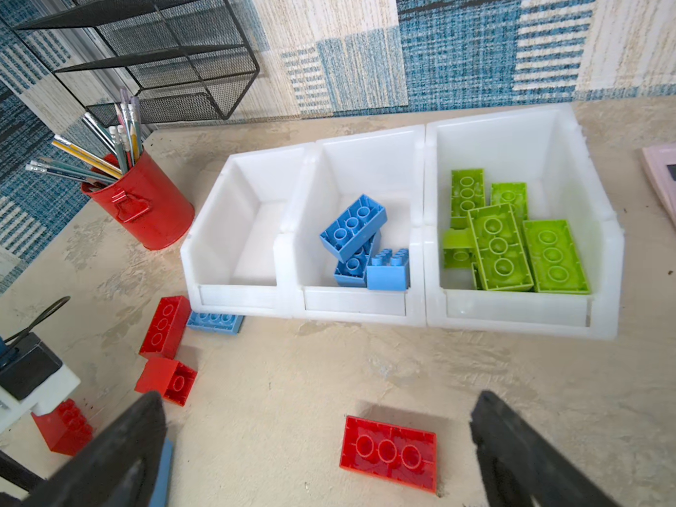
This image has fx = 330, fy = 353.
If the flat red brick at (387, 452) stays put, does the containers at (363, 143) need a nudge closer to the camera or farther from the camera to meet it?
Closer
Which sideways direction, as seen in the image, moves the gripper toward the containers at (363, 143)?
Right
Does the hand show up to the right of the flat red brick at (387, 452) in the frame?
No
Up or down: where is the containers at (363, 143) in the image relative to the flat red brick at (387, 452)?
Up
